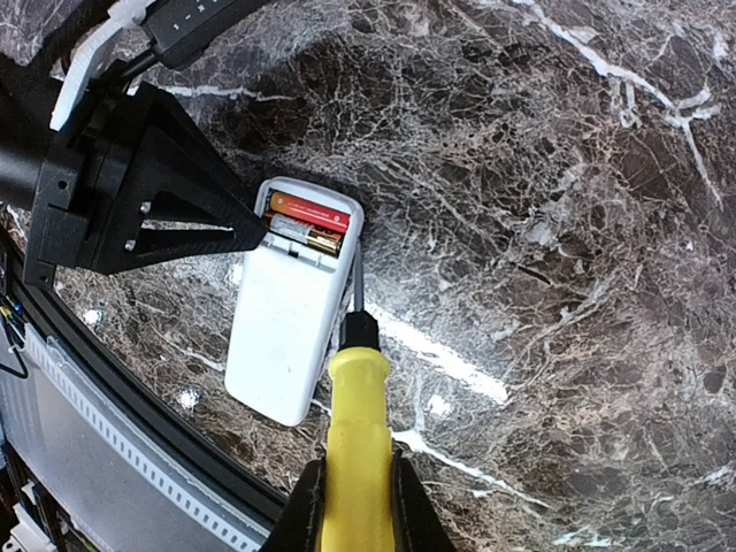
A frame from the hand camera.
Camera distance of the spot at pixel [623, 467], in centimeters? Relative to the camera, the spot at pixel [623, 467] sits at a depth of 17.4 cm.
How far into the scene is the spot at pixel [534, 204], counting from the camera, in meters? The camera sees the spot at pixel [534, 204] at a depth of 0.161 m.
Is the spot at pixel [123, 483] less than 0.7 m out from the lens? Yes.
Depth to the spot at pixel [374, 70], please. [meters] The depth of the spot at pixel [374, 70] is 0.168 m.
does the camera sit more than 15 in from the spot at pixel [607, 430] No.
